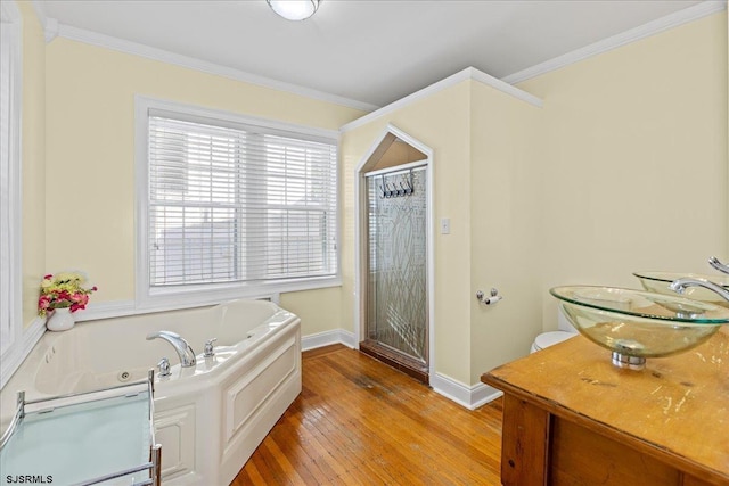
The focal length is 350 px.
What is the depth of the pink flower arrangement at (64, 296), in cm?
226.6
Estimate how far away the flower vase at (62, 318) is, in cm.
223.4
